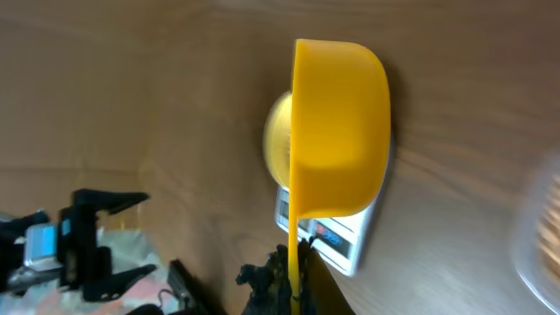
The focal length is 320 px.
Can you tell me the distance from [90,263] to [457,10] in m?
0.509

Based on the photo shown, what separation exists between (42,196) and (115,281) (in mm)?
723

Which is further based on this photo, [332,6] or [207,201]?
[207,201]

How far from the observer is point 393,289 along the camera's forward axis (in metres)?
0.356

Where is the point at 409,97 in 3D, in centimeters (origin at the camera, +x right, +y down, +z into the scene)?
(14.5, -6.7, 35.3)

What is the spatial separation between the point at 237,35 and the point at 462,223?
1.743 ft

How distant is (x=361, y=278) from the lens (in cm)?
38.9

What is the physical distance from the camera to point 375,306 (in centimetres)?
37.2

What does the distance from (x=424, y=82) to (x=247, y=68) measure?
0.359 m

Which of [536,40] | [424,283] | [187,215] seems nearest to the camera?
[536,40]

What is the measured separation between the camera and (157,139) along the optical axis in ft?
3.200

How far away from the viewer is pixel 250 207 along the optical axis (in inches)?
22.80

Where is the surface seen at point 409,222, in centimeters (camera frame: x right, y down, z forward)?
(14.3, 7.2, 34.5)

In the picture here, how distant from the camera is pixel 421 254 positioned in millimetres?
334

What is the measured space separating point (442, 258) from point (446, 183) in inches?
3.02

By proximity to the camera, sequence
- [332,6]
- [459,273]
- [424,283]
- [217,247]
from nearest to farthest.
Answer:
1. [459,273]
2. [424,283]
3. [332,6]
4. [217,247]

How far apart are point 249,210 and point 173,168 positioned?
369 mm

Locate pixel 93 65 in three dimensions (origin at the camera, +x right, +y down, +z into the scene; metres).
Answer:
(-0.524, -0.260, 0.897)

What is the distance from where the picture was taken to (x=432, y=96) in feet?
1.095

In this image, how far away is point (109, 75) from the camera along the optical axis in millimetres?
927

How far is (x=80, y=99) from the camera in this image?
2.951ft

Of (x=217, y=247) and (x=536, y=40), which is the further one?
(x=217, y=247)
